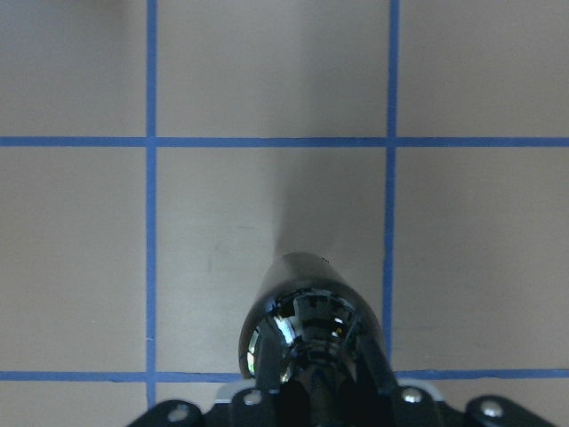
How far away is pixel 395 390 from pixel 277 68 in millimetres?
353

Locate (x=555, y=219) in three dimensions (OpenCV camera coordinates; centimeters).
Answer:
(27.5, 0.7, 42.3)

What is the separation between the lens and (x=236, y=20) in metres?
0.41

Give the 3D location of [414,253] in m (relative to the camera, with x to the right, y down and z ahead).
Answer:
(0.129, 0.041, 0.421)

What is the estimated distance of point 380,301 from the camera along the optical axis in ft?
1.39

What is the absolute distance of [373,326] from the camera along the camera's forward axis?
198 mm

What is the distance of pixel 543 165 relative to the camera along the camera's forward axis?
42.0cm

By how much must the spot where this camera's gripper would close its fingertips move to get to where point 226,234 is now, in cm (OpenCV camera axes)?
(-7.5, -3.7, 25.6)

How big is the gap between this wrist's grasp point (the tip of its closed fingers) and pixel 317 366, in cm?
0.9

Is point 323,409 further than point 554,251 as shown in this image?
No

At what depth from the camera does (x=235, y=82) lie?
1.345ft

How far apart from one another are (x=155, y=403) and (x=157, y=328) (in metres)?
0.08

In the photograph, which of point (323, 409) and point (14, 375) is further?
point (14, 375)

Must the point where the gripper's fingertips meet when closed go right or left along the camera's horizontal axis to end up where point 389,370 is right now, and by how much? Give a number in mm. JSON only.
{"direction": "right", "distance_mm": 21}

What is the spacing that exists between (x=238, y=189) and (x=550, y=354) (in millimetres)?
368

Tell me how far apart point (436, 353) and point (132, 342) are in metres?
0.31

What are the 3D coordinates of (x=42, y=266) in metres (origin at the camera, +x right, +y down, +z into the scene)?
(-0.248, 0.054, 0.414)

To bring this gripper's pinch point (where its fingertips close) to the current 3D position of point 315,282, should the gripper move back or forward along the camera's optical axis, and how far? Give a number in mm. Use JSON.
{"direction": "forward", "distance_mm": 39}

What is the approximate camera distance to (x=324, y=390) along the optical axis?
136 mm

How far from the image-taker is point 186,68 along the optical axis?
1.340ft

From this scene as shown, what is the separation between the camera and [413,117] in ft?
1.36

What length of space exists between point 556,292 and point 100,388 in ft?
1.58

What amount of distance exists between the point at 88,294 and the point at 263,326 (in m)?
0.30

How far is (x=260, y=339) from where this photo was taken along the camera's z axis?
186 millimetres

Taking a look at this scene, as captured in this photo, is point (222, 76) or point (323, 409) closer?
point (323, 409)
